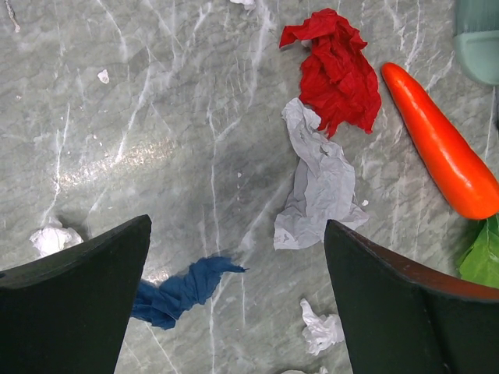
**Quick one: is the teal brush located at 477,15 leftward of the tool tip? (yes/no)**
No

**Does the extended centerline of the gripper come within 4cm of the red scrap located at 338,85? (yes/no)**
No

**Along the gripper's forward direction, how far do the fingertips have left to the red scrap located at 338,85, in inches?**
Approx. 5.6in

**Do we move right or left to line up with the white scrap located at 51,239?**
Left

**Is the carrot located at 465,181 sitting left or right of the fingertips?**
Right

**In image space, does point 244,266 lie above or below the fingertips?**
Below

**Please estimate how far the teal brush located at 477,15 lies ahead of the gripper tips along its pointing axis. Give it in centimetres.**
Approx. 25.1cm

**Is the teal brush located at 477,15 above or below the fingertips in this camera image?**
Above

